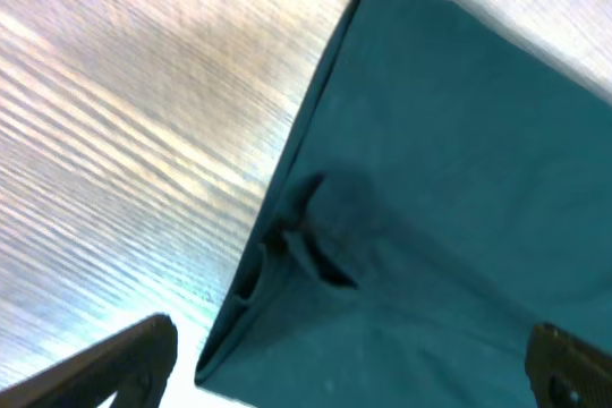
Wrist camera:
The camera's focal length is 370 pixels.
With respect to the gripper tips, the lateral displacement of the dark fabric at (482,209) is 0.08 metres right.
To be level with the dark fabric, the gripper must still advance 0.12 metres.
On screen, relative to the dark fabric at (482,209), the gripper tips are lower.
